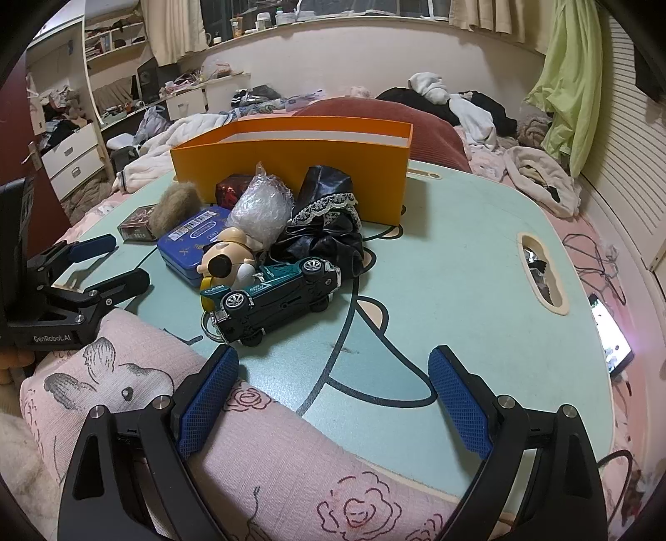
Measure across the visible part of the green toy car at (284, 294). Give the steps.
Actual size ~ 6.6 cm
Edges: (216, 323), (340, 272)
Size in the image = sqrt((340 - 216)**2 + (323 - 272)**2) = 134 px
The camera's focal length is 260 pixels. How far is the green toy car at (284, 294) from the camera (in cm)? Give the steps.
Distance = focal length * actual size / size in the image = 260 * 6.6 / 134 = 12.8 cm
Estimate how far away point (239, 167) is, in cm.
19.4
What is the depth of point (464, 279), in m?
0.160
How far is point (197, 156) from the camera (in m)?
0.198
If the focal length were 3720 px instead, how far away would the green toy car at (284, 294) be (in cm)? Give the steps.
Distance = focal length * actual size / size in the image = 3720 * 6.6 / 134 = 183.2 cm
